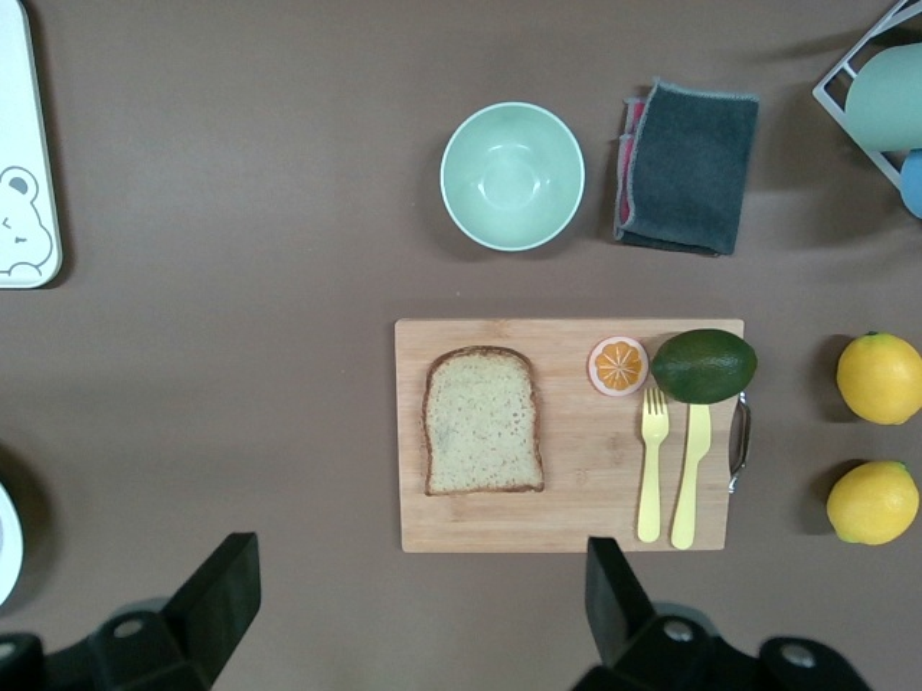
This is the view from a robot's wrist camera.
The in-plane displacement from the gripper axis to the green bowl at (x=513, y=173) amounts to 0.059 m to the right and 0.177 m up.
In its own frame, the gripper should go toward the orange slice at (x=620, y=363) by 0.161 m to the right and 0.003 m up.
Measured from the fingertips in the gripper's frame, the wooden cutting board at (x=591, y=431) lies 0.138 m to the right, 0.065 m down and 0.374 m forward.
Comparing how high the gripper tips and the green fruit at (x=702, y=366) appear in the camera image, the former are lower.
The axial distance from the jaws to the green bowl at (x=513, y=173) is 0.362 m.
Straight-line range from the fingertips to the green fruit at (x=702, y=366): 0.376 m.
